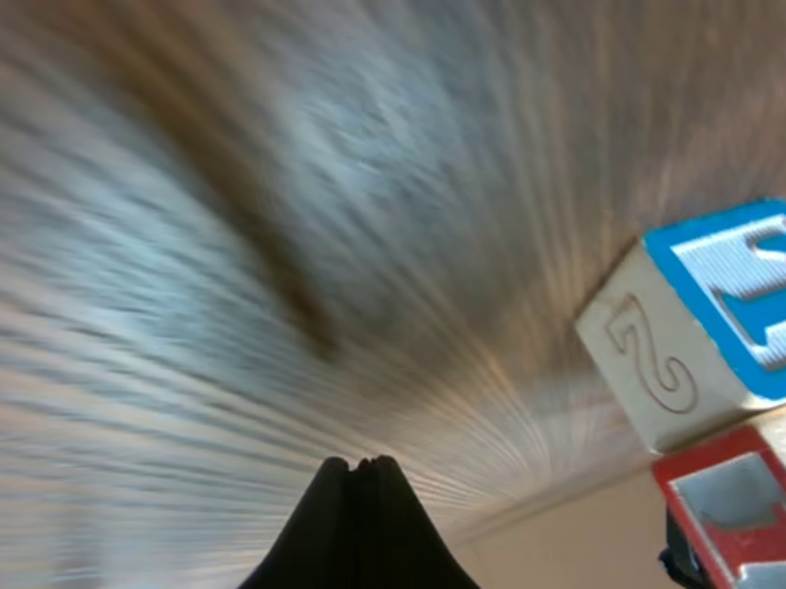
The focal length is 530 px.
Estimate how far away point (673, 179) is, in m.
0.075
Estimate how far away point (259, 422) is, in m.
0.103
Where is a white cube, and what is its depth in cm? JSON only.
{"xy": [731, 324], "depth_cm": 7.6}
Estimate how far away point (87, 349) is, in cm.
6.4
